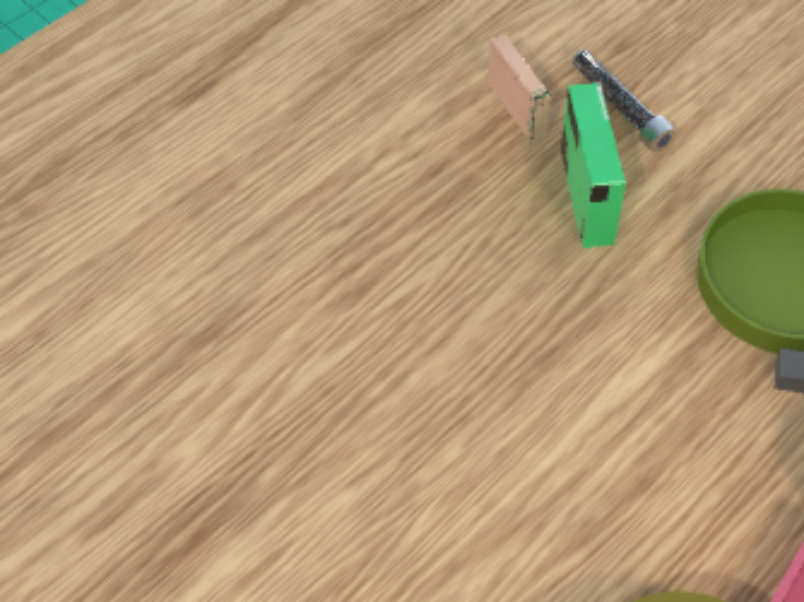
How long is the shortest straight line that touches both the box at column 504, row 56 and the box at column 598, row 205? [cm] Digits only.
1.1
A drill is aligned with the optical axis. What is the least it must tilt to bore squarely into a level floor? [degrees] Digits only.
34
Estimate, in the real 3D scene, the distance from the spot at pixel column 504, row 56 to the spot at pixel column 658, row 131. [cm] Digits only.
9.4
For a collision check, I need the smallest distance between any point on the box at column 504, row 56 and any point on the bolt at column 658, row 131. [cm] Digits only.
3.8
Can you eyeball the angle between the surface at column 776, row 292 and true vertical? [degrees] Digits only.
90
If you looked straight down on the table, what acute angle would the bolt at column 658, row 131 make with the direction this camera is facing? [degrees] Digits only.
32
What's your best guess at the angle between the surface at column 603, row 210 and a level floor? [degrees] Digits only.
90
